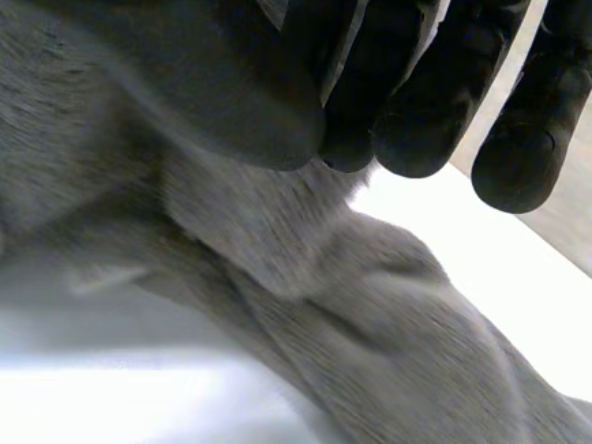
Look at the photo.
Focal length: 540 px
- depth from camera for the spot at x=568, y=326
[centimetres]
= 45.7
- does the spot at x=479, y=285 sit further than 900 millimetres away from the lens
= nope
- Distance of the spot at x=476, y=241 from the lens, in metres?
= 0.541
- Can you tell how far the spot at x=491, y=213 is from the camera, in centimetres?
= 65.7
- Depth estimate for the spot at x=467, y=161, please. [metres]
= 0.762
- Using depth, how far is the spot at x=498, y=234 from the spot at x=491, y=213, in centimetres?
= 7.2
